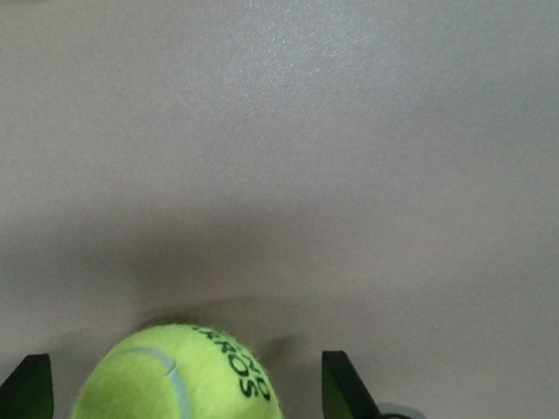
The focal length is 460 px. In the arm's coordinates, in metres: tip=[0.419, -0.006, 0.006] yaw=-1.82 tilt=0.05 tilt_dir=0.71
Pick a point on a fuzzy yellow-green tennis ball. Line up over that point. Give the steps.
Fuzzy yellow-green tennis ball: pixel (177, 404)
Where the gripper would land: (187, 361)
Gap right in the picture: about 0.000 m
Gap up in the picture: about 0.002 m
Picture right, in the arm's axes = (cos(yaw), sin(yaw)) = (cos(-1.82), sin(-1.82)) = (-0.247, -0.969)
Picture up, in the arm's axes = (-sin(yaw), cos(yaw)) = (0.969, -0.247)
Move = gap right * picture right + gap up * picture up = 0.000 * (-0.247, -0.969) + 0.002 * (0.969, -0.247) = (0.002, 0.000) m
New position = tip + move = (0.419, -0.006) + (0.002, 0.000) = (0.421, -0.006) m
Length of the move = sqrt(0.002^2 + 0.000^2) = 0.002 m
Lined up to begin with (within 0.02 m)? 0.002 < 0.02, so yes
